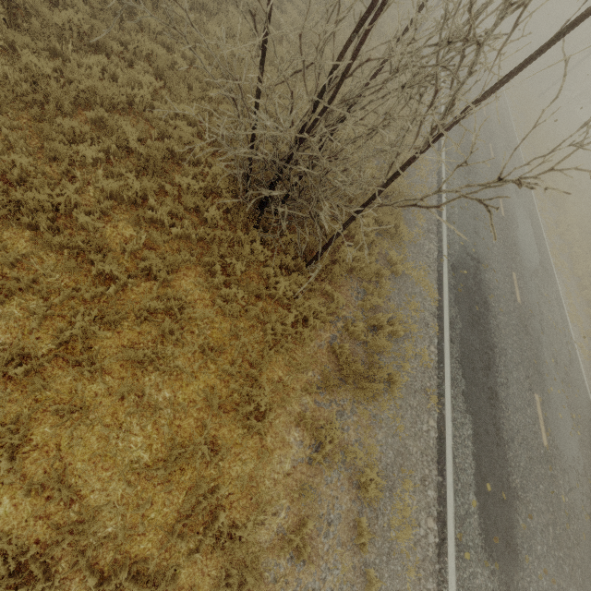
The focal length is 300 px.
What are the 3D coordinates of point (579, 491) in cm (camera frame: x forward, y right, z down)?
(821, 789, 545)

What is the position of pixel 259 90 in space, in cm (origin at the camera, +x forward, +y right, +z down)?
(518, -64, -360)

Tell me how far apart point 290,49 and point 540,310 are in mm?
13809

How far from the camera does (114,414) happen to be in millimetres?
4645

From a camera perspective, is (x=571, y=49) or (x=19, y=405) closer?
(x=19, y=405)

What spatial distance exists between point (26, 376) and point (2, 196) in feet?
9.42

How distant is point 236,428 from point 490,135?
856 inches

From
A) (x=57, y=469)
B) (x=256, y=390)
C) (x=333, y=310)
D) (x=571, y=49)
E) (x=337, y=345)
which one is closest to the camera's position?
(x=57, y=469)

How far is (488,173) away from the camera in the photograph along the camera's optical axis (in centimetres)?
1517

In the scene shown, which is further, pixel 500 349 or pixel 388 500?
pixel 500 349

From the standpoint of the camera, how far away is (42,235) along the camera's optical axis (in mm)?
5207

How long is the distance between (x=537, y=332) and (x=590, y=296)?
721 centimetres

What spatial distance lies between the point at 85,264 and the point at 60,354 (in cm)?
153

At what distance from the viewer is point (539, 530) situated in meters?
6.98

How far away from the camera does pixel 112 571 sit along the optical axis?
3.88 m

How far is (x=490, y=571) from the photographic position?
19.8 feet

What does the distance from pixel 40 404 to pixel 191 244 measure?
12.3 feet

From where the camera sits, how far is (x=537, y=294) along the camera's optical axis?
12.1 meters

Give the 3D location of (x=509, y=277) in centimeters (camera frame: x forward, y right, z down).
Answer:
(1149, 831, -70)

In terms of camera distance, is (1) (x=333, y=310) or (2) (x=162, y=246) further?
(1) (x=333, y=310)

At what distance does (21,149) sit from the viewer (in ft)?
18.2

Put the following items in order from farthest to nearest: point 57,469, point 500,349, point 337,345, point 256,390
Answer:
point 500,349 → point 337,345 → point 256,390 → point 57,469

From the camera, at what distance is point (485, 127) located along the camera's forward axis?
18.0 meters
